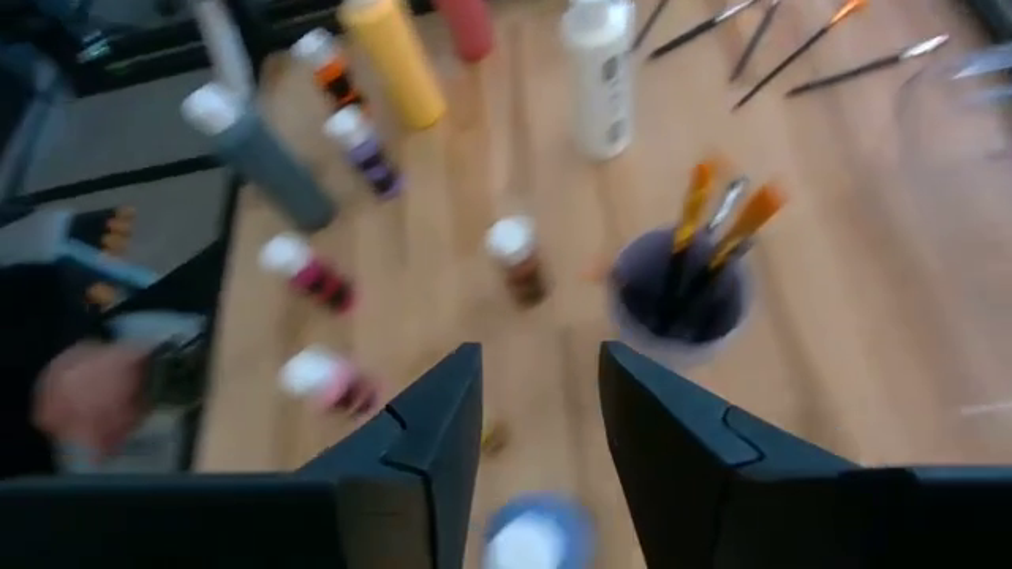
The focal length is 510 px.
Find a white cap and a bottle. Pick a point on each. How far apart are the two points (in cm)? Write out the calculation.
White cap: at (511, 234), depth ≈ 34.8 cm
Bottle: at (609, 105), depth ≈ 41.0 cm
Offset across the image ≈ 13.6 cm
Depth offset = 41.0 − 34.8 = 6.2 cm
Distance = √(offset across the image² + depth offset²) = √(13.6² + 6.2²) = 14.9 cm
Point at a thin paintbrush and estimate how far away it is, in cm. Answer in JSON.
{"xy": [796, 54], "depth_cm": 47.6}
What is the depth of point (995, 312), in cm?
35.8
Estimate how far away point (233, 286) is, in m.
0.502
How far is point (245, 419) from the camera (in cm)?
44.2
